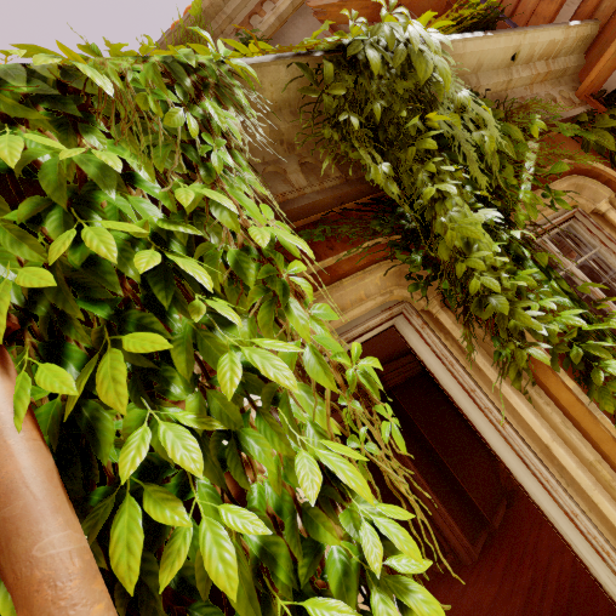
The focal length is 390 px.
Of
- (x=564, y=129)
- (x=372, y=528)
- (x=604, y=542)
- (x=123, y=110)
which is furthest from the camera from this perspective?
(x=564, y=129)

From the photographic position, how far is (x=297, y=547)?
1141 mm

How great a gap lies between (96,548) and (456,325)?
2.01 meters

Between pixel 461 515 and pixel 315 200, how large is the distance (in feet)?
23.8

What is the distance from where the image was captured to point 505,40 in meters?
2.88

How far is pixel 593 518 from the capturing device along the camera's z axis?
1923mm

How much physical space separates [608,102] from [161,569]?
4.92 m

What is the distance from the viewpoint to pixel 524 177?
286 cm

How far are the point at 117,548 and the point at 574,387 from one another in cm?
223

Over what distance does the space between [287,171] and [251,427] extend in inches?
61.1

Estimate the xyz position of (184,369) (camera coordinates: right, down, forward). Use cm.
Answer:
(-39, 20, 127)

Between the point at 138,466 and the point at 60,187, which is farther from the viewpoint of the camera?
the point at 60,187

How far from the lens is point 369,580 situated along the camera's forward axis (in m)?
1.16

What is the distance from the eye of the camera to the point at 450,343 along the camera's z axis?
7.76 ft

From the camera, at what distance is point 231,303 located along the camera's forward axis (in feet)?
4.60

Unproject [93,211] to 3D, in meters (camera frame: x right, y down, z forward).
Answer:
(-0.72, -0.32, 1.40)

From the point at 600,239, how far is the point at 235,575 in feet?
12.8

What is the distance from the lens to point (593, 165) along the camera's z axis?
3.33 m

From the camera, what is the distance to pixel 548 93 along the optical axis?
3468 mm

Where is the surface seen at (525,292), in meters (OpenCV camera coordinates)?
(1.33, -0.09, 2.26)

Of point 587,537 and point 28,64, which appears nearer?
point 28,64

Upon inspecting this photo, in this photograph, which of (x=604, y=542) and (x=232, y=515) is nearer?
(x=232, y=515)

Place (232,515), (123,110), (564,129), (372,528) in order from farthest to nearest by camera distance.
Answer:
(564,129) > (123,110) > (372,528) > (232,515)
